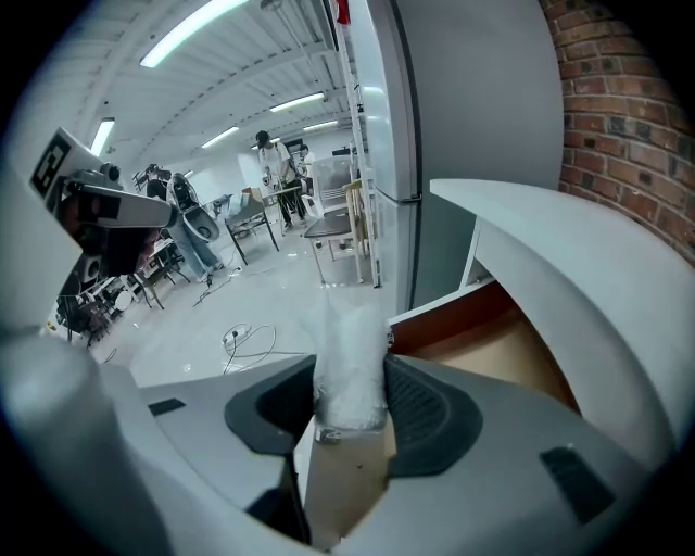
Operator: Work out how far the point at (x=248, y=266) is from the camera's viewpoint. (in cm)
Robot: 181.2 cm.
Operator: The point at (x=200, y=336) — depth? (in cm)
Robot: 102.8 cm.
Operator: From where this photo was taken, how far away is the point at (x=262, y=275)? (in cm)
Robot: 158.8 cm.
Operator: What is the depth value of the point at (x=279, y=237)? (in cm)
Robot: 242.0 cm.
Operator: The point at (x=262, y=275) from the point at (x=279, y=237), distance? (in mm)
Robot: 1045 mm.
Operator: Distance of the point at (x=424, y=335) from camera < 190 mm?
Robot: No.
